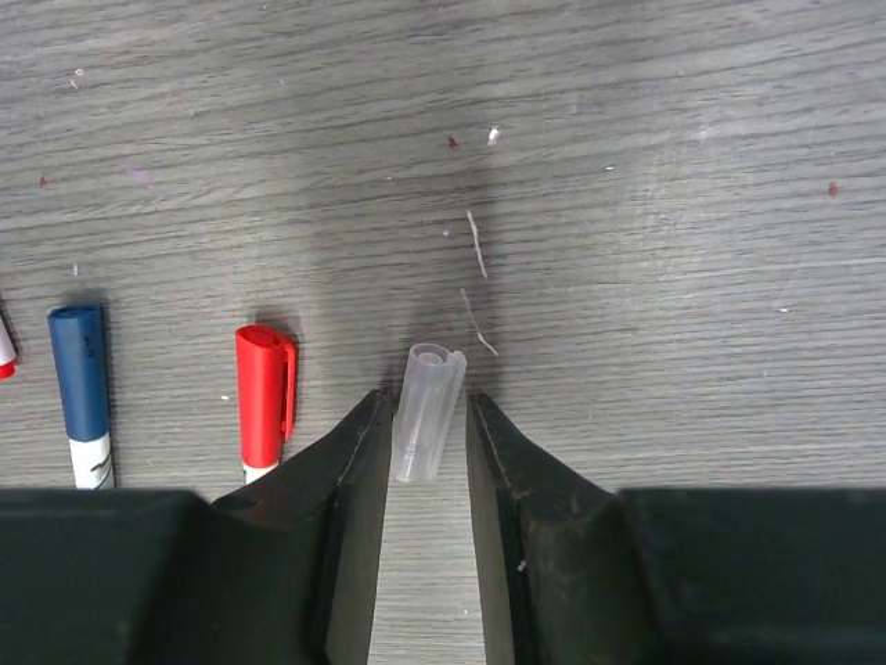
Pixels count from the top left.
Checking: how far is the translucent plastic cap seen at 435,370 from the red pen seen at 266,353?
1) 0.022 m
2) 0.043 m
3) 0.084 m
2) 0.043 m
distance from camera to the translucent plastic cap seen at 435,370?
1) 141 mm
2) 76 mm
1) 141 mm
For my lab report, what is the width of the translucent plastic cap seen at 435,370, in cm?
1.5 cm
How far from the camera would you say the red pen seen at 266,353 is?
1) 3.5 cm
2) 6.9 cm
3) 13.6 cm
3) 13.6 cm
